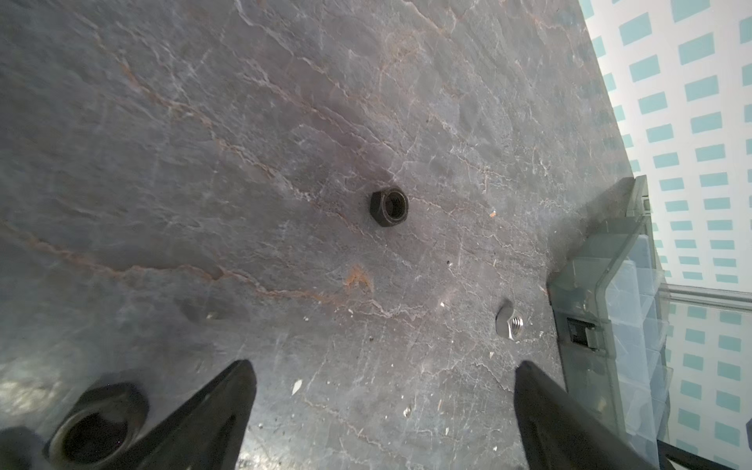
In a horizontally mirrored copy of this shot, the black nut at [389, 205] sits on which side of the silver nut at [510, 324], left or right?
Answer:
right
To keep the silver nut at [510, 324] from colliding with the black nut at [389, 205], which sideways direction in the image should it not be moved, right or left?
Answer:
left
